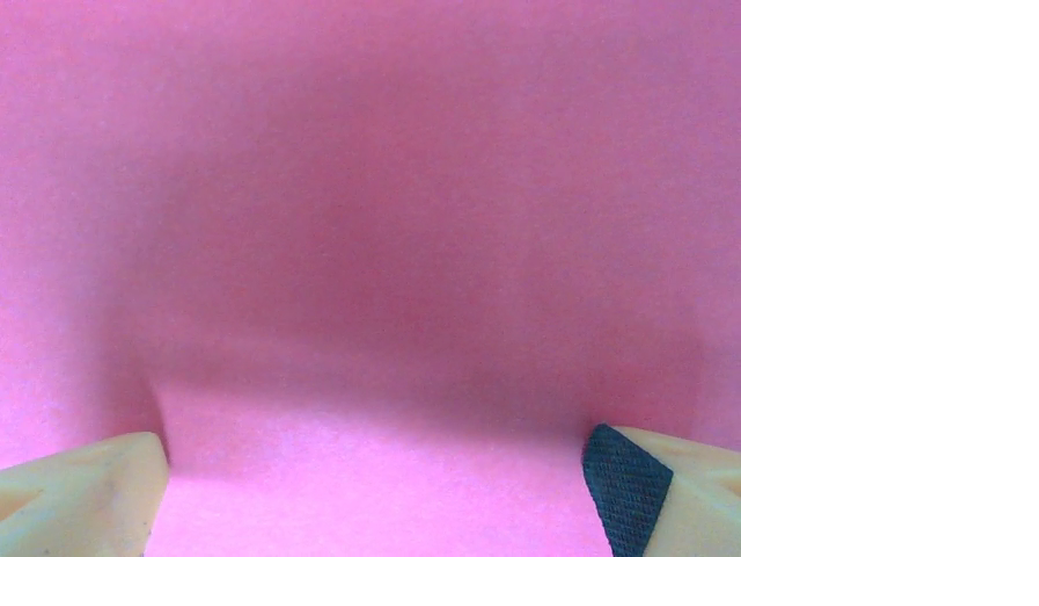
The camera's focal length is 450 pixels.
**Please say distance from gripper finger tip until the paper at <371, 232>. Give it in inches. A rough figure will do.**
2 in

